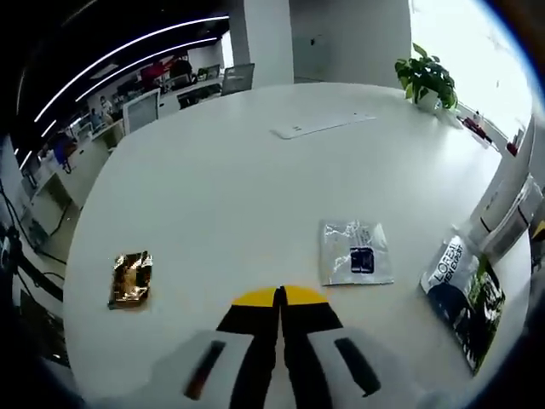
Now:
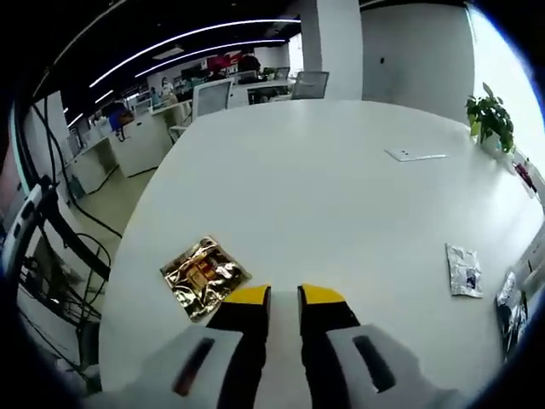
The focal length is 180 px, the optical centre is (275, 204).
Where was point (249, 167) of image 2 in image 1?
[142, 181]
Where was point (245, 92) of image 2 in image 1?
[175, 99]
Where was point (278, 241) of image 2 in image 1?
[145, 241]
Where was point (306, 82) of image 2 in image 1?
[236, 76]
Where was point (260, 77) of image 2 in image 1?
[193, 79]
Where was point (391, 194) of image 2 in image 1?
[256, 176]
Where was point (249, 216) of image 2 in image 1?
[133, 224]
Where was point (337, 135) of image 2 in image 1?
[228, 127]
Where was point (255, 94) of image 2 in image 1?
[188, 97]
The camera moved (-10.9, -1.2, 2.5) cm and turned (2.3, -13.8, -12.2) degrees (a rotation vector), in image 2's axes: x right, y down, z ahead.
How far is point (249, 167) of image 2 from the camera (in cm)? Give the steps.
Match in image 1: (142, 181)
Lens distortion: too large to triangulate
Estimated depth: about 26.4 cm
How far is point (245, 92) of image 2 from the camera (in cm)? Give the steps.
Match in image 1: (175, 99)
Lens distortion: too large to triangulate
Estimated depth: about 172.0 cm
